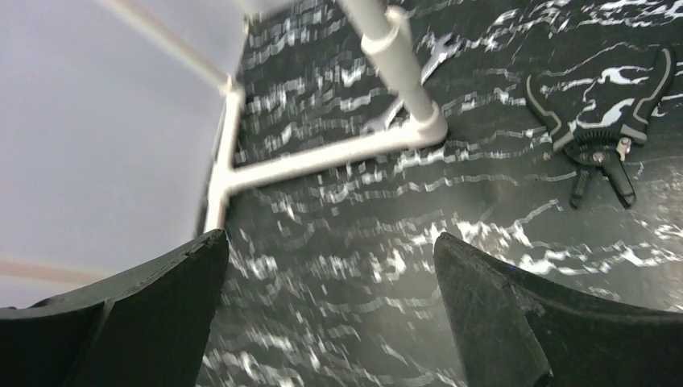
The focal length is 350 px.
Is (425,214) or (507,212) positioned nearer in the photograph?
(507,212)

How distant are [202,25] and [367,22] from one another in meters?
0.556

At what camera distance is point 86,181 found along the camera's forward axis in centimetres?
51.1

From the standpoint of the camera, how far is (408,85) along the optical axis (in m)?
0.328

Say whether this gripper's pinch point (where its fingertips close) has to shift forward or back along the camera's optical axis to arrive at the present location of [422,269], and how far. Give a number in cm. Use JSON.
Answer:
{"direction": "forward", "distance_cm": 23.0}

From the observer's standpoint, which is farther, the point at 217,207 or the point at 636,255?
the point at 217,207

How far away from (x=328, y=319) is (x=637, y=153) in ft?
1.164

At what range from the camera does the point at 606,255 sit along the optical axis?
11.74 inches

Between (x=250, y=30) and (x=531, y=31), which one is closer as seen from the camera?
(x=531, y=31)

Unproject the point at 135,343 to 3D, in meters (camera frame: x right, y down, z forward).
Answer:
(-0.047, 0.035, 0.081)

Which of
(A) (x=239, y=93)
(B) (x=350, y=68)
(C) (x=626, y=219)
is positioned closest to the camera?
(C) (x=626, y=219)

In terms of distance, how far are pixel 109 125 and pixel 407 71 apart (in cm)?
47.8

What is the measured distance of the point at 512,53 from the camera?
41.0cm

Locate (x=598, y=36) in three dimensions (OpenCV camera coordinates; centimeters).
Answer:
(27.9, -16.9, 36.4)

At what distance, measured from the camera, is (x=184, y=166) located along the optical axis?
2.121ft

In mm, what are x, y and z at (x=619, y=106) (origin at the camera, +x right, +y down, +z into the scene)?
(274, -87, 331)

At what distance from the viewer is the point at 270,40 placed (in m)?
0.702

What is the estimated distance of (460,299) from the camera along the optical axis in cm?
12.0

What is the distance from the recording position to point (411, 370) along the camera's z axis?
350mm

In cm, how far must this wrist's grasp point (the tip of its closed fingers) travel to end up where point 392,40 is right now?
19.9

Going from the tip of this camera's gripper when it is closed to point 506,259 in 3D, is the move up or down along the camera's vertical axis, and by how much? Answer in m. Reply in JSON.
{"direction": "down", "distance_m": 0.043}

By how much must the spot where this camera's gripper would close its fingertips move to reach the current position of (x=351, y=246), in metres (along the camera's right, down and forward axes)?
(0.023, 0.044, 0.287)

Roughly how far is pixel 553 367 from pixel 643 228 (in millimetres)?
311

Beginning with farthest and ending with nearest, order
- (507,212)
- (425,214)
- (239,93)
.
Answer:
(239,93), (425,214), (507,212)

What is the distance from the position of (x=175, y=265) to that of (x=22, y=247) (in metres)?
0.496

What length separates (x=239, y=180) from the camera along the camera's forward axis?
56.2 centimetres

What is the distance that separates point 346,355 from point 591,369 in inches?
14.31
